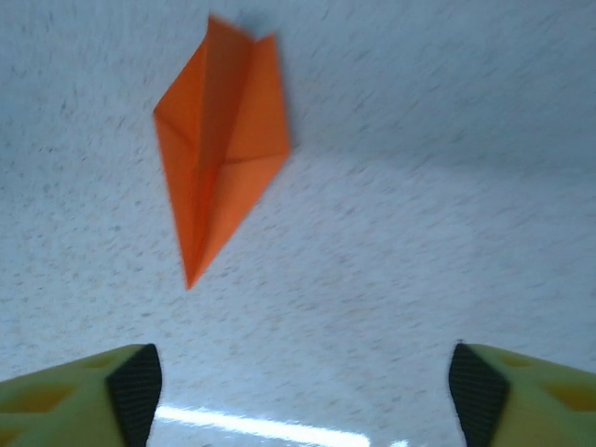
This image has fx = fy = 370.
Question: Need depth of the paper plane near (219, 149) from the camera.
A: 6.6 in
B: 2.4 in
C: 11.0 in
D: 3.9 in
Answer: C

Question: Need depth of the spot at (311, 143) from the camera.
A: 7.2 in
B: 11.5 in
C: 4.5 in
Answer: B

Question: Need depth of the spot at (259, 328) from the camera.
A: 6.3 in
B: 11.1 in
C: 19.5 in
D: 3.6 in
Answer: B

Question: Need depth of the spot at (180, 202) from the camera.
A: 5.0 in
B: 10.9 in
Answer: B

